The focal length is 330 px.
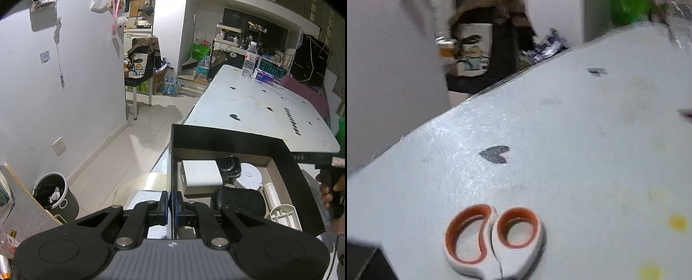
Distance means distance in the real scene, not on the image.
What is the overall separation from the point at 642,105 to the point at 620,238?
0.212 meters

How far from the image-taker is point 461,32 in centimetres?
129.9

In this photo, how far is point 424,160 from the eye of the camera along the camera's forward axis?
0.290 metres

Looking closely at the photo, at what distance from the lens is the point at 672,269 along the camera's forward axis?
0.163 metres

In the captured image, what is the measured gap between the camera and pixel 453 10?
1262 millimetres

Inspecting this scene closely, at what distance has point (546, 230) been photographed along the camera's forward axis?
20.0 cm

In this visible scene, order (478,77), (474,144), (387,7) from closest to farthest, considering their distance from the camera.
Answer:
(474,144), (387,7), (478,77)

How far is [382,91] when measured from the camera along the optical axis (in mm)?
1079

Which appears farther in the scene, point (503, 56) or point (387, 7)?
point (503, 56)

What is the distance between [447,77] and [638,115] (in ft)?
3.825

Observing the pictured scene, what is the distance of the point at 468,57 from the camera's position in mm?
1331

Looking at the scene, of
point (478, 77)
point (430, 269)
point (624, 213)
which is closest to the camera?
point (430, 269)

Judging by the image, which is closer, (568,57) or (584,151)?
(584,151)

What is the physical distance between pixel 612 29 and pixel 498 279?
2.142m

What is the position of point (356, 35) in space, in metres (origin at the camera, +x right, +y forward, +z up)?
(-0.521, 0.941, 0.366)

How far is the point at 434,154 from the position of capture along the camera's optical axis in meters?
0.294

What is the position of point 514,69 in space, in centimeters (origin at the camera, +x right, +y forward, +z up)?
(-2.6, 154.2, 33.8)

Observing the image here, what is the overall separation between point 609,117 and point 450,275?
0.762ft

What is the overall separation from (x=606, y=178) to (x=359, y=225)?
192mm

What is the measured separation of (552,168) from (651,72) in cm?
30.0

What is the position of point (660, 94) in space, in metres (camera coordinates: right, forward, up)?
(0.177, 0.389, 0.065)

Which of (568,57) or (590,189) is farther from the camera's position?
(568,57)

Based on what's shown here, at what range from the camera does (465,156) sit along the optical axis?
0.939ft
